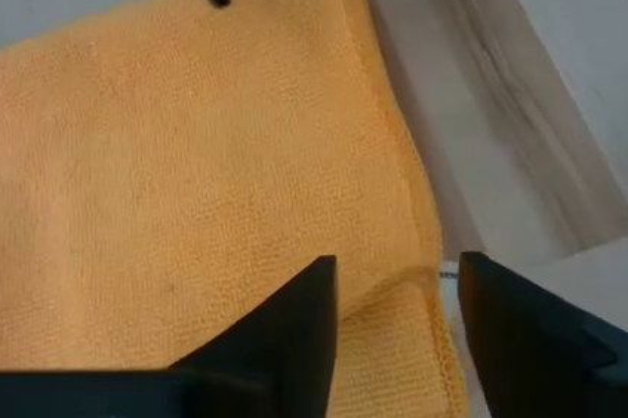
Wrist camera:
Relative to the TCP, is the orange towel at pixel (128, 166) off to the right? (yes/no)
No.
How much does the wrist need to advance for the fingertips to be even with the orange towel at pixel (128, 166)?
Approximately 6.2 cm.
